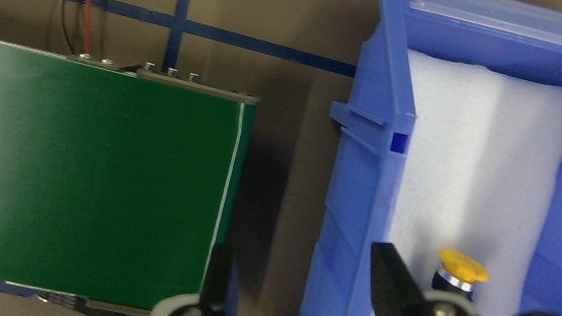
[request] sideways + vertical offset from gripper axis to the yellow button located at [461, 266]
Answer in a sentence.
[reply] You'd move 13.0 cm to the right and 8.6 cm down.
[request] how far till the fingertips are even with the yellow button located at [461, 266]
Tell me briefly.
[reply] Estimated 18.0 cm.
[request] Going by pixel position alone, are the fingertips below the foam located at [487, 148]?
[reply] Yes.
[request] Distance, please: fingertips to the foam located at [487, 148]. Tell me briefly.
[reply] Approximately 26.5 cm.
